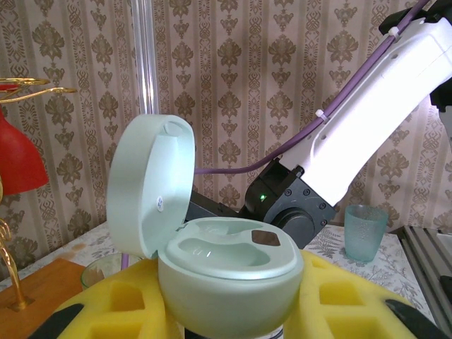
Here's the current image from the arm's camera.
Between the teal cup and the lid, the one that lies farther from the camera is the teal cup.
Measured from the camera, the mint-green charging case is 5.8cm away.
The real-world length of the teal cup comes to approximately 11.6cm.
